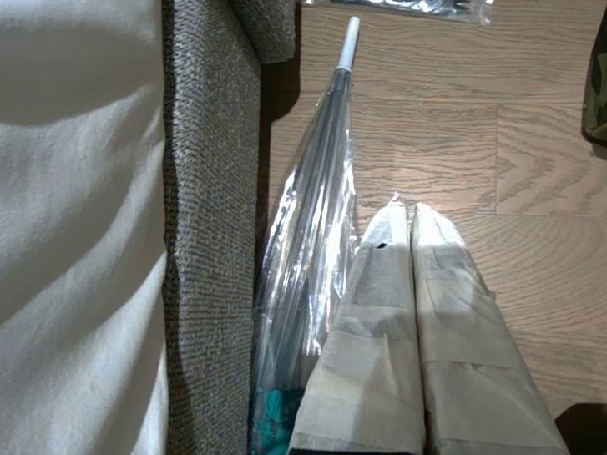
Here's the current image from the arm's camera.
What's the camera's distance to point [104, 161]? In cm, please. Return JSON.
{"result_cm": 23.8}

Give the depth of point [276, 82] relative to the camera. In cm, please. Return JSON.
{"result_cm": 66.4}

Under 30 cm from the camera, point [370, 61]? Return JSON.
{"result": false}

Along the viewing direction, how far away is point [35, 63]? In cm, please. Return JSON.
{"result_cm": 19.2}

